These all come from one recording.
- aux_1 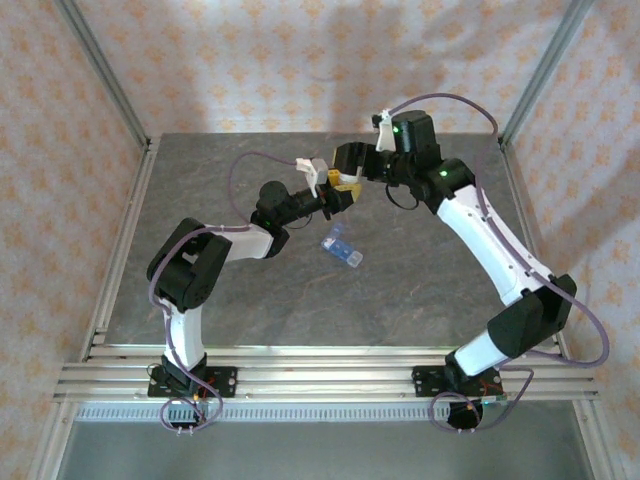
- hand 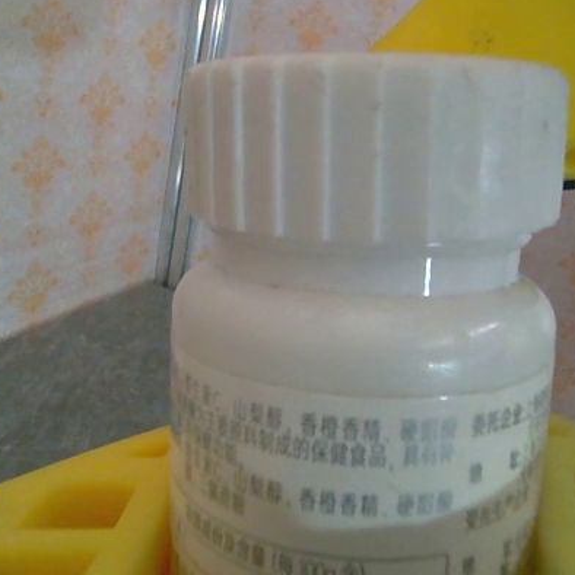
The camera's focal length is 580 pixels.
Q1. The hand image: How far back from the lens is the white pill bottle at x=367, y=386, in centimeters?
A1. 5.6 centimetres

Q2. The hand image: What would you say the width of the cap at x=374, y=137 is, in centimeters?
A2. 1.9 centimetres

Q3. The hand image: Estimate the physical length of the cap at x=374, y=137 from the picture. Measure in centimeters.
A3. 4.4 centimetres

